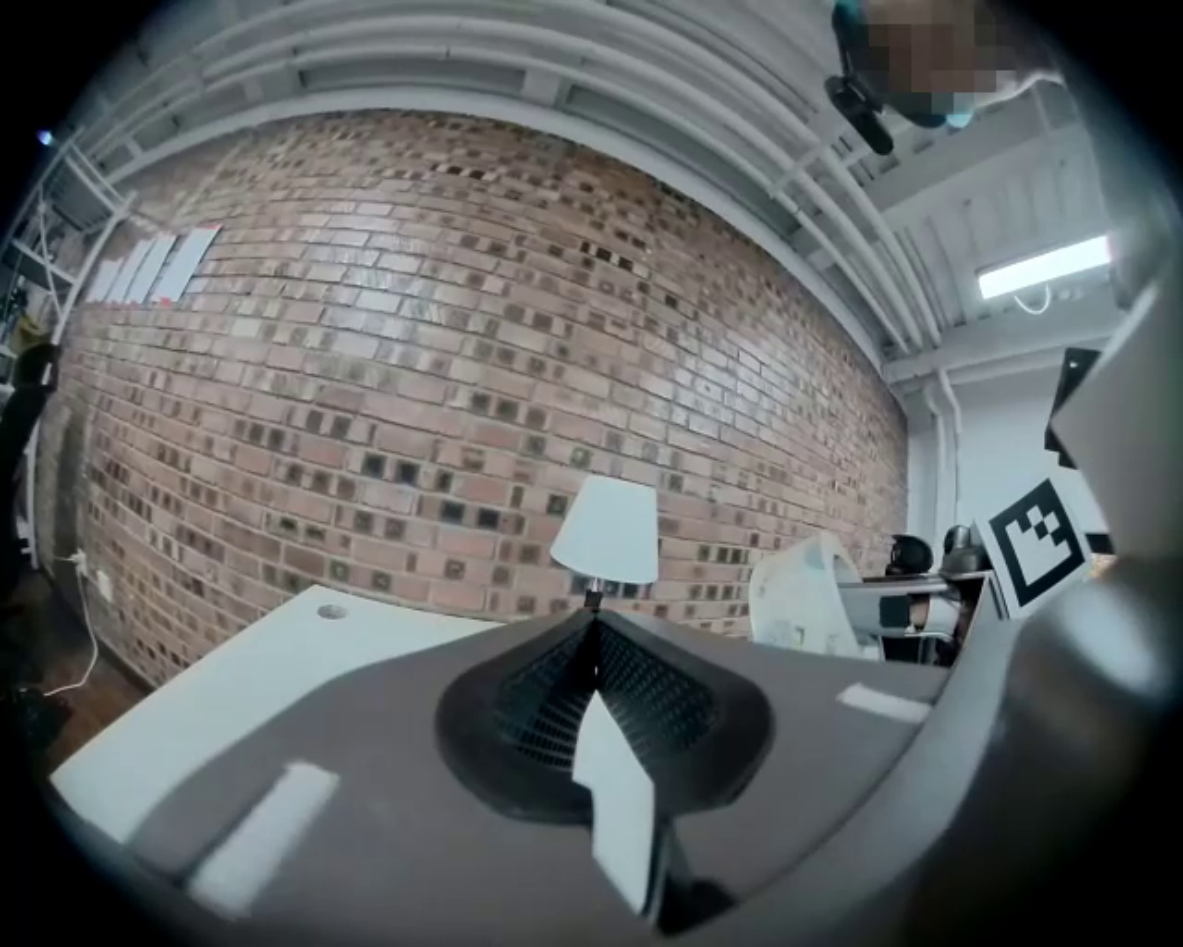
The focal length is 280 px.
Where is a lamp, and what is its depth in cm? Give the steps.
Location: (605, 541)
Endpoints: (604, 478), (604, 581)
Span in the image = 581 - 478 = 103 px
Real span ~ 17.4 cm
Depth = focal length * real span / span in the image = 280 * 17.4 / 103 = 47.3 cm
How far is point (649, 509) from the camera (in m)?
0.486
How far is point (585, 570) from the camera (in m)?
0.434
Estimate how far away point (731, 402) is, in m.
0.816
